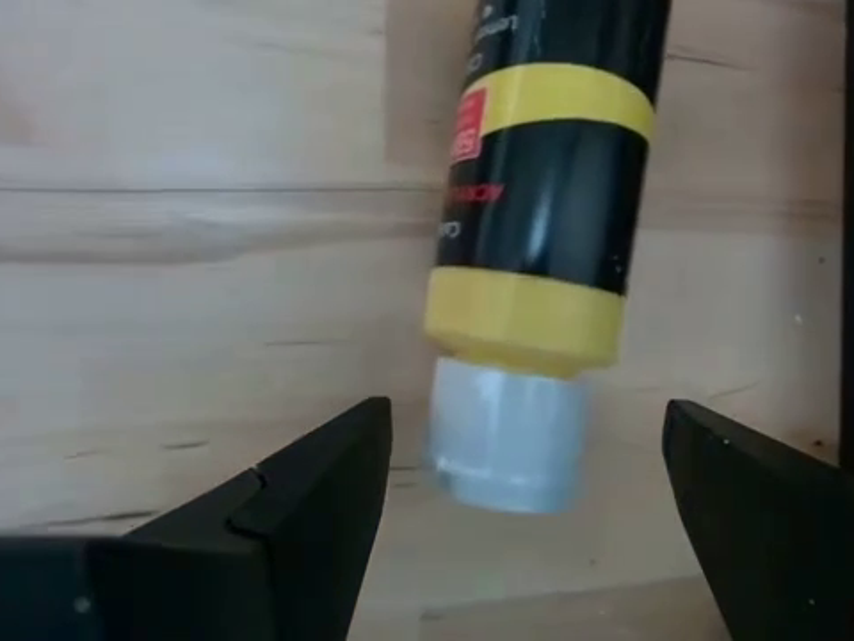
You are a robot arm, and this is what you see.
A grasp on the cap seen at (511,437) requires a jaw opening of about 25 millimeters.
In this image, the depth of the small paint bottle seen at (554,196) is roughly 86 millimeters.
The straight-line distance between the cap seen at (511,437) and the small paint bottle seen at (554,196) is 37 millimeters.
